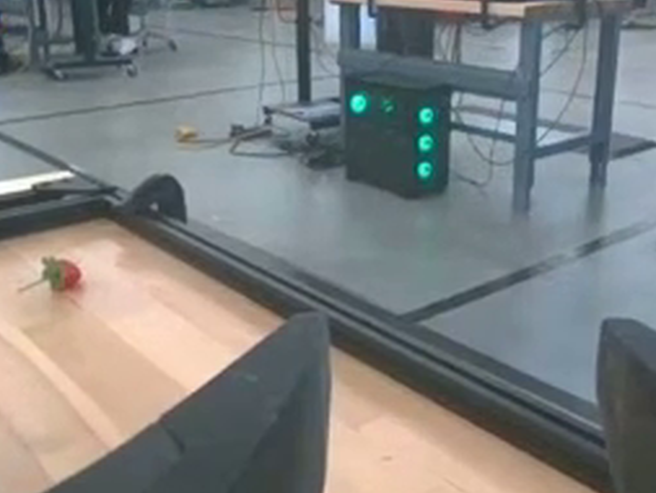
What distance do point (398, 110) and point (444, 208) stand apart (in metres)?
0.456

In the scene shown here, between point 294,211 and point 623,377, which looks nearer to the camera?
point 623,377

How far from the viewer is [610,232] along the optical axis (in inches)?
109.89

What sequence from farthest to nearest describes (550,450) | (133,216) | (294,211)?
(294,211) > (133,216) > (550,450)

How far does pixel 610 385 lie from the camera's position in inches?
3.89

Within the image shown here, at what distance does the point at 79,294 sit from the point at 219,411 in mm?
615

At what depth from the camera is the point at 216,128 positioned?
4.029 meters

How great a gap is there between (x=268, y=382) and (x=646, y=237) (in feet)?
9.520

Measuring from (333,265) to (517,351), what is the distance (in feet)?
2.463

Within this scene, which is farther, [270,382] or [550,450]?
[550,450]

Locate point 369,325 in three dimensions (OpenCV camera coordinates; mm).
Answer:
(29, 53, 565)

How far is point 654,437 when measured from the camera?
86 millimetres

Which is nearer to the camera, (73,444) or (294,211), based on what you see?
(73,444)

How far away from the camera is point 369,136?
336.7cm

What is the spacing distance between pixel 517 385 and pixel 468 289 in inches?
76.19

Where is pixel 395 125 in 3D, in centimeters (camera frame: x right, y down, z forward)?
(26.9, -47.2, 325.4)

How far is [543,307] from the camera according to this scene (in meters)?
2.279

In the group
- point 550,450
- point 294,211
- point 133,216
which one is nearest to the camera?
point 550,450

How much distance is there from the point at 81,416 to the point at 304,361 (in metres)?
0.443

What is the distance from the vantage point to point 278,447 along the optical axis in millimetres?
76

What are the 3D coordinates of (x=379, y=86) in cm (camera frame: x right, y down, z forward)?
(20.9, -62.6, 326.5)

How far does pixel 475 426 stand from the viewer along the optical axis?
473mm

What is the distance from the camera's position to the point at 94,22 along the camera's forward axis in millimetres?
4904
